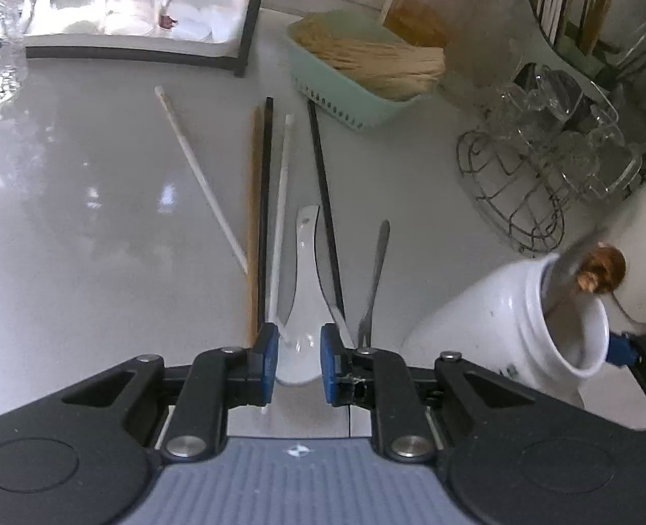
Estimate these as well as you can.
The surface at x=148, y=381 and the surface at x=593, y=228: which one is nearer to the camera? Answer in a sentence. Between the surface at x=148, y=381 and the surface at x=593, y=228, the one more in the foreground is the surface at x=148, y=381.
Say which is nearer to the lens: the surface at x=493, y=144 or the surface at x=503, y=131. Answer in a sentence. Out of the surface at x=493, y=144 and the surface at x=503, y=131, closest to the camera is the surface at x=503, y=131.
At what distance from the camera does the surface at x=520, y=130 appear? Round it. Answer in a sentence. The surface at x=520, y=130 appears at a camera distance of 33 centimeters.
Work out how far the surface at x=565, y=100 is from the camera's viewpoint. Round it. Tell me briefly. The depth of the surface at x=565, y=100 is 30 centimeters.
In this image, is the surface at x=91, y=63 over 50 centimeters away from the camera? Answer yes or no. No.
